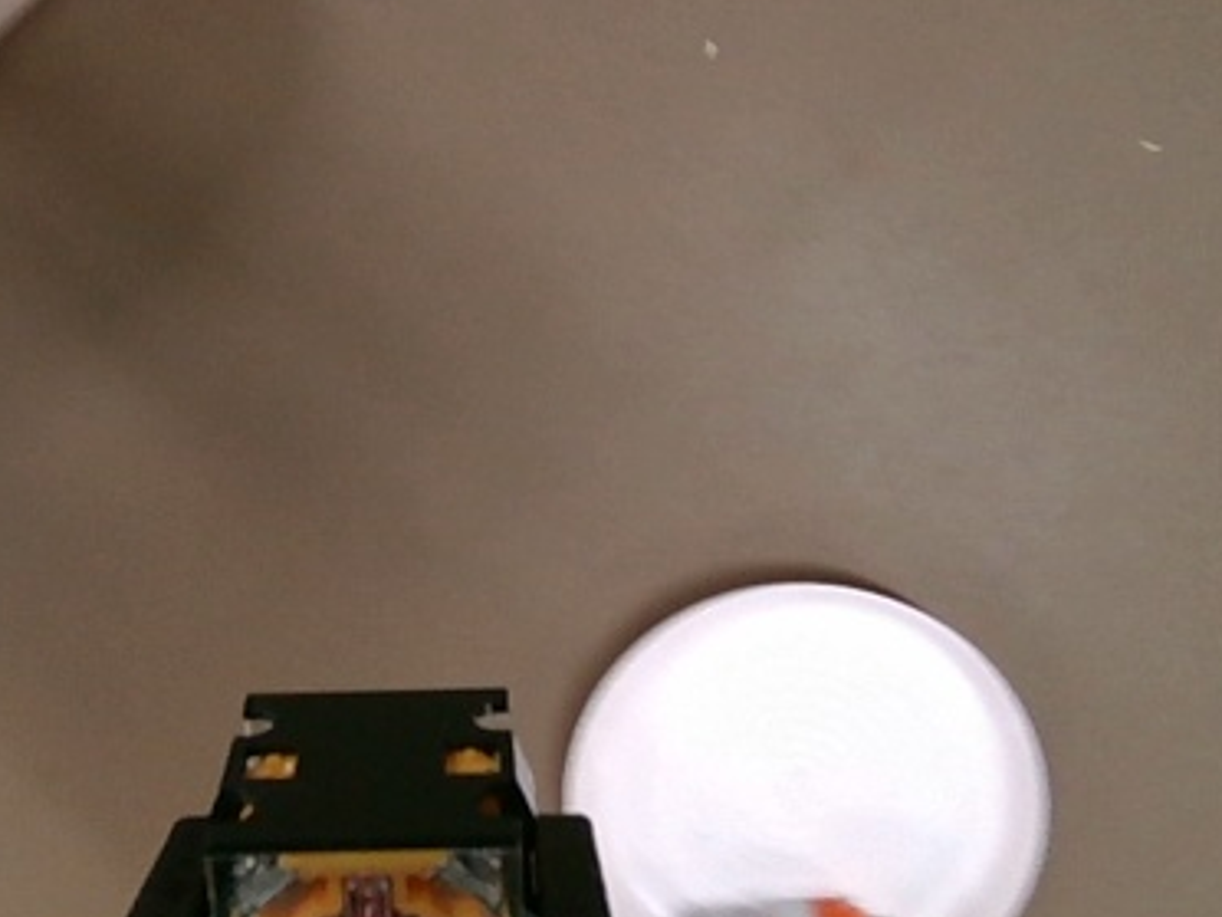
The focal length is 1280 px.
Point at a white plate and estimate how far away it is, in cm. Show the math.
Pixel: (803, 741)
Endpoints: (576, 734), (1045, 818)
Span in pixels = sqrt((1045 - 576)^2 + (818 - 734)^2) = 476 px
Real span: about 18.7 cm
Depth = focal length * real span / span in pixels = 1280 * 18.7 / 476 = 50.3 cm
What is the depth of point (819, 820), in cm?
51.7
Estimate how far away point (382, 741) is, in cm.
14.8
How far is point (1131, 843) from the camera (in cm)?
50.7
